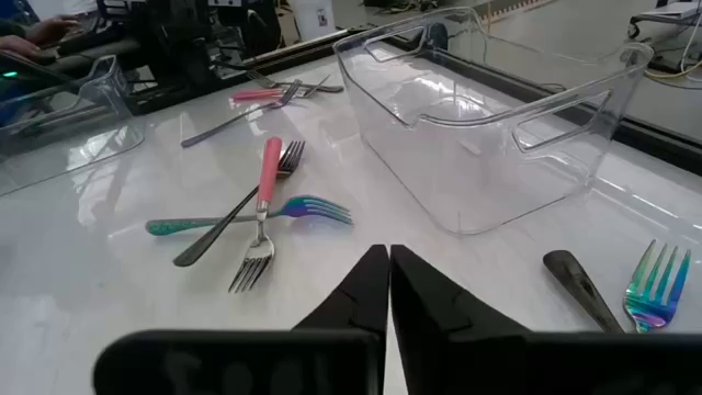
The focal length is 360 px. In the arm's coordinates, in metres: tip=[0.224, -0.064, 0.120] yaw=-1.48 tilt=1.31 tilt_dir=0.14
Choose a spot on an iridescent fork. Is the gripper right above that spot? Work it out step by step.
Iridescent fork: at (656, 288)
Where the gripper would land: below the image
Offset right in the image ≈ 0.153 m
Offset up in the image ≈ 0.064 m
Image right, in the arm's axes = (cos(yaw), sin(yaw)) = (cos(-1.48), sin(-1.48)) = (0.091, -0.996)
Image up, in the arm's axes = (-sin(yaw), cos(yaw)) = (0.996, 0.091)
Move = offset right × image right + offset up × image up = 0.153 × (0.091, -0.996) + 0.064 × (0.996, 0.091) = (0.078, -0.147) m
Target = tip + move = (0.224, -0.064) + (0.078, -0.147) = (0.302, -0.211) m
Length of the move = √(0.078² + (-0.147)²) = 0.166 m
Lined up (within 0.02 m)? 0.166 ≥ 0.02, so no
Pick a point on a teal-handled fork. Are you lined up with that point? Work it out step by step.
Teal-handled fork: at (246, 217)
Where the gripper would land: below the image
Offset right in the image ≈ -0.133 m
Offset up in the image ≈ 0.179 m
Image right, in the arm's axes = (cos(yaw), sin(yaw)) = (cos(-1.48), sin(-1.48)) = (0.091, -0.996)
Image up, in the arm's axes = (-sin(yaw), cos(yaw)) = (0.996, 0.091)
Move = offset right × image right + offset up × image up = -0.133 × (0.091, -0.996) + 0.179 × (0.996, 0.091) = (0.166, 0.149) m
Target = tip + move = (0.224, -0.064) + (0.166, 0.149) = (0.390, 0.085) m
Length of the move = √(0.166² + 0.149²) = 0.223 m
Lined up (within 0.02 m)? 0.223 ≥ 0.02, so no
